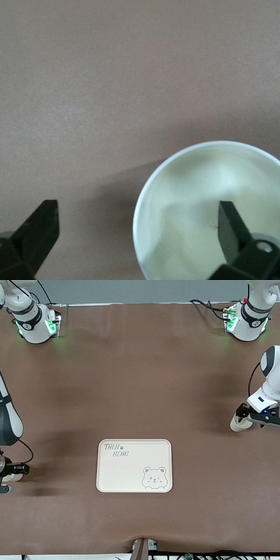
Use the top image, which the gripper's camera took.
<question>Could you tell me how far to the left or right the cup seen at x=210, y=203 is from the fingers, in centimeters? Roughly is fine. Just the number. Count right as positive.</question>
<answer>+5</answer>
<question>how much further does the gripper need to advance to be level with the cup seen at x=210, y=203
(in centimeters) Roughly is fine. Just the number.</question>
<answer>3</answer>
